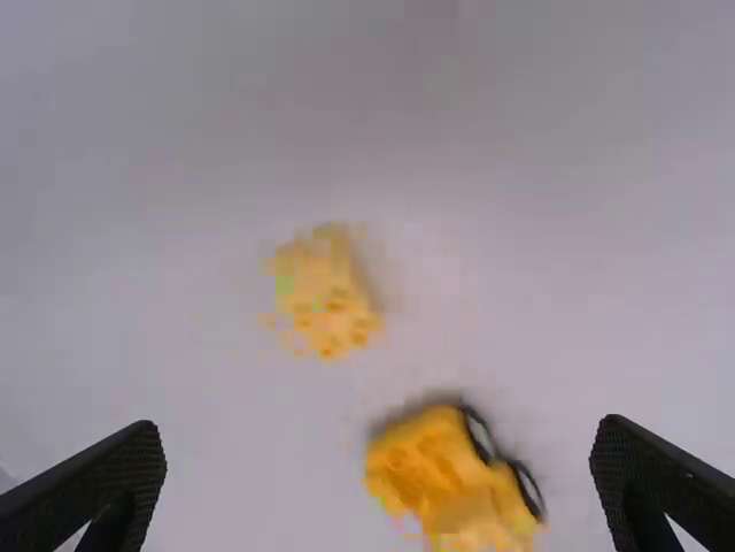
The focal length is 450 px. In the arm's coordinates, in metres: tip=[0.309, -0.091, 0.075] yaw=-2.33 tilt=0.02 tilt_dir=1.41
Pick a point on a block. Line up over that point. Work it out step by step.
Block: at (327, 293)
Spot straight below the gripper: (382, 248)
Error right in the picture ≈ -0.022 m
Error up in the picture ≈ -0.013 m
Picture right, in the arm's axes = (cos(yaw), sin(yaw)) = (cos(-2.33), sin(-2.33)) = (-0.688, -0.725)
Picture up, in the arm's axes = (-sin(yaw), cos(yaw)) = (0.725, -0.688)
Move = error right * picture right + error up * picture up = -0.022 * (-0.688, -0.725) + (-0.013) * (0.725, -0.688) = (0.006, 0.025) m
Goal = tip + move = (0.309, -0.091) + (0.006, 0.025) = (0.315, -0.066) m
Length of the move = sqrt(0.006^2 + 0.025^2) = 0.026 m
Lined up already (within 0.02 m)? 0.026 >= 0.02, so no
